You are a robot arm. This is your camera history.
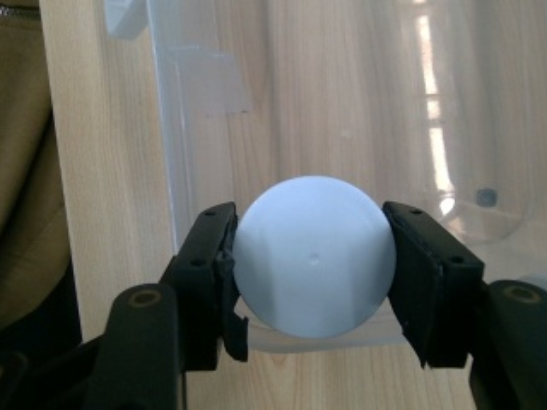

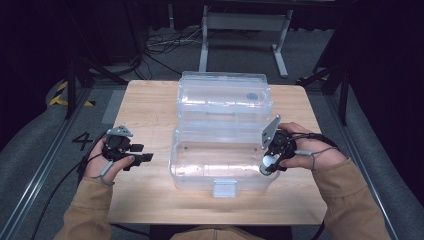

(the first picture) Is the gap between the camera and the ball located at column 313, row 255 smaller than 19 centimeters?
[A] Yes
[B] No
[A] Yes
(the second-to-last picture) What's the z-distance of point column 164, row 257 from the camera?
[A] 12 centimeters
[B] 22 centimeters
[B] 22 centimeters
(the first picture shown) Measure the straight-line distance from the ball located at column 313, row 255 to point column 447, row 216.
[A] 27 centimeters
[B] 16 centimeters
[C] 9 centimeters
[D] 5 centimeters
[B] 16 centimeters
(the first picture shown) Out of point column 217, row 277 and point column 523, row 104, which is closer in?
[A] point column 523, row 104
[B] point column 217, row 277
[B] point column 217, row 277
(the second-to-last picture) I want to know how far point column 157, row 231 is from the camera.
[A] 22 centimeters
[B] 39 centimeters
[A] 22 centimeters
